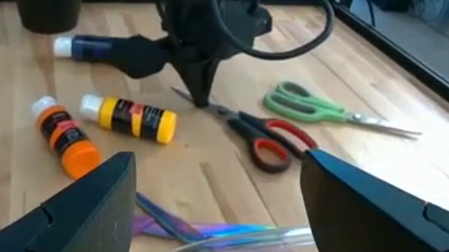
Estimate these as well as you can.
Seen from the camera, of the purple scissors at (174, 229) and the yellow paint bottle at (145, 122) the further one is the yellow paint bottle.
The real width of the yellow paint bottle at (145, 122) is roughly 32 millimetres.
Based on the photo, the length of the yellow paint bottle at (145, 122) is estimated at 104 millimetres.
